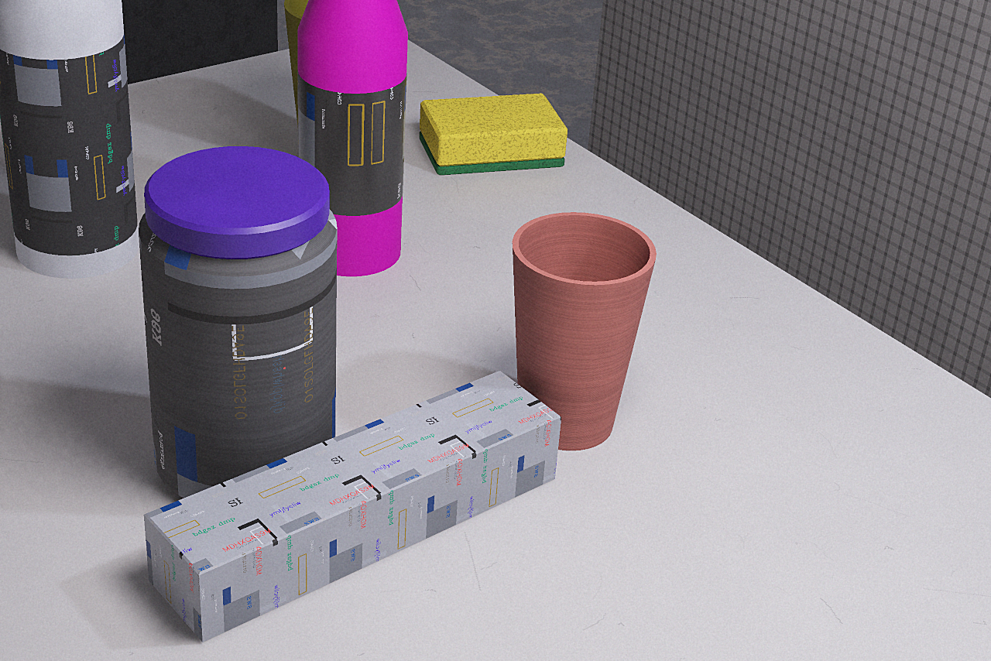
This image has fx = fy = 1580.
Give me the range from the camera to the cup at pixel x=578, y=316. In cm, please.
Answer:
73.3
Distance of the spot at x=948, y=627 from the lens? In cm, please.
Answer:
69.6
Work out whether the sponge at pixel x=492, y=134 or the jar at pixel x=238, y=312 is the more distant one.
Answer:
sponge
